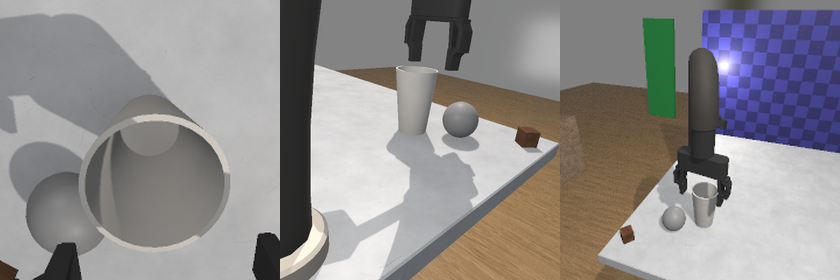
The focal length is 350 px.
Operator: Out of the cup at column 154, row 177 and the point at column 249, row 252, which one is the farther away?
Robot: The point at column 249, row 252
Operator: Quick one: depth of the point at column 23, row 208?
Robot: Roughly 29.5 centimetres
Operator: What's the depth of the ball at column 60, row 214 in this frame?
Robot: Roughly 22.7 centimetres
